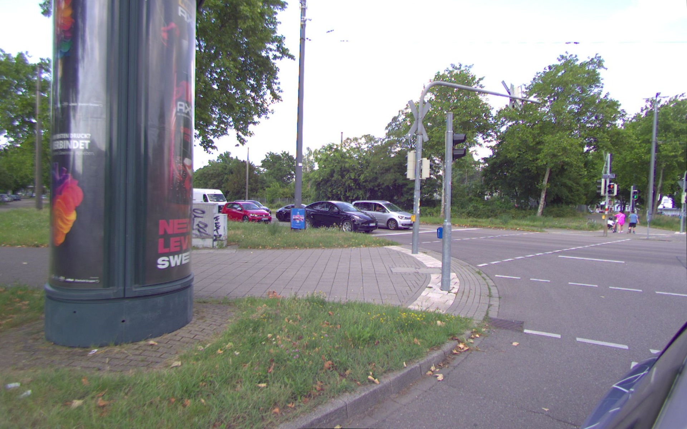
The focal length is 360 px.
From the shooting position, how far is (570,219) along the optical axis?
32.7 meters

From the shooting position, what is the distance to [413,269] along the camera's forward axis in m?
8.53

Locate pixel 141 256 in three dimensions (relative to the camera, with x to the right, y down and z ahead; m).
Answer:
(-2.12, 0.48, 3.81)

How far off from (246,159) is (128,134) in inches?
2767

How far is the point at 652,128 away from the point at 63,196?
50.4m

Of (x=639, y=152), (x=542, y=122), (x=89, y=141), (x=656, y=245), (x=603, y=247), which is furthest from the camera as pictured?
(x=639, y=152)

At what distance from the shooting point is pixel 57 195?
374cm

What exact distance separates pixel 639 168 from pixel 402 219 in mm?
43621

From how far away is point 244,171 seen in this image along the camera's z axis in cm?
6993

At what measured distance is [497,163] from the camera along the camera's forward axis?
133 ft

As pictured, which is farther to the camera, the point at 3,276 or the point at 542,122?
the point at 542,122

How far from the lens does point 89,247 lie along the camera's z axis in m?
3.63

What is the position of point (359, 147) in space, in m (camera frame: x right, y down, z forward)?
(2.65, -7.91, 46.04)

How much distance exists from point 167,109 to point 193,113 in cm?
53

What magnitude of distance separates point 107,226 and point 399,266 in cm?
661

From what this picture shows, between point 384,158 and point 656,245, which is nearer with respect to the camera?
point 656,245

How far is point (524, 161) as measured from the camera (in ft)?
121

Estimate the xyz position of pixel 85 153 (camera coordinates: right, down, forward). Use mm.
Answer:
(-2596, -565, 3637)

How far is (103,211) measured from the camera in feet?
12.0

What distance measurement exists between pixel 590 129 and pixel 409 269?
3005 centimetres

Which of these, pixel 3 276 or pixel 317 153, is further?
pixel 317 153

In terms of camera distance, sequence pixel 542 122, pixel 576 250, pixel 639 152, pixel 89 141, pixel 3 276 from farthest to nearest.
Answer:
pixel 639 152 → pixel 542 122 → pixel 576 250 → pixel 3 276 → pixel 89 141

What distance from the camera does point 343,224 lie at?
17.7 meters
